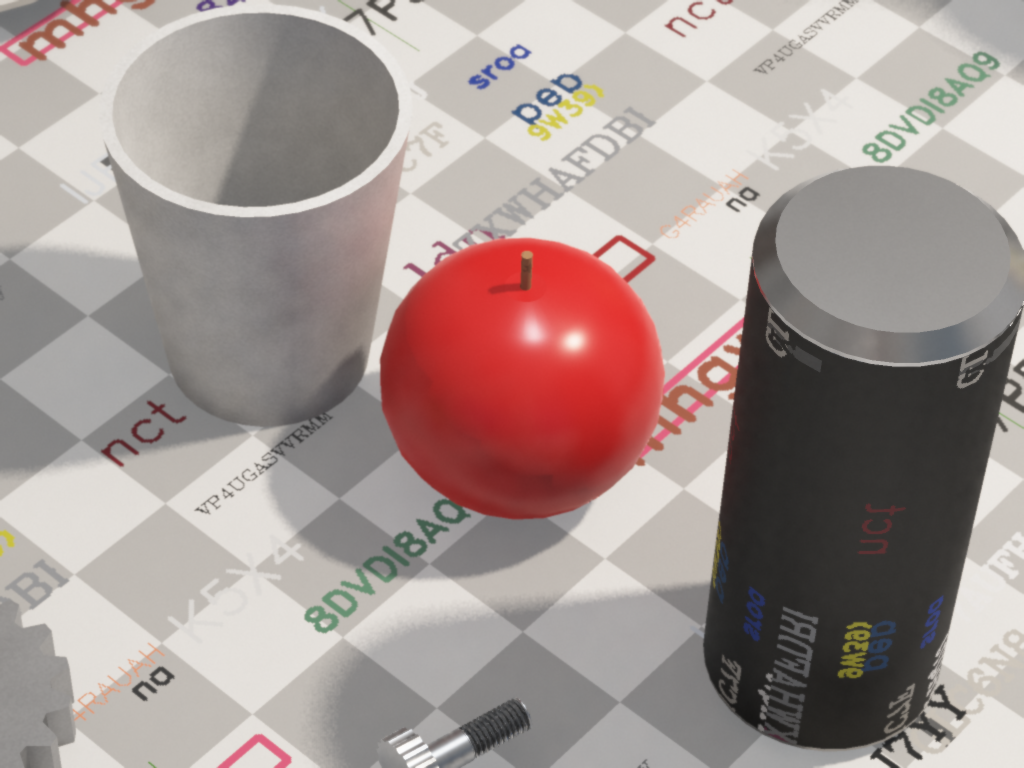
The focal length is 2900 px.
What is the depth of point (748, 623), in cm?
61.5
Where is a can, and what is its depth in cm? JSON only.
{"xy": [857, 450], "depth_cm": 56.0}
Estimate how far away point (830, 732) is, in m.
0.629
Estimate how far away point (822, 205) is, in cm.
56.2
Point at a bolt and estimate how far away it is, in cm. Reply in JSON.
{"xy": [456, 741], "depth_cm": 62.2}
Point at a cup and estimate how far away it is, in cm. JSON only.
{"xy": [260, 139], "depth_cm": 69.9}
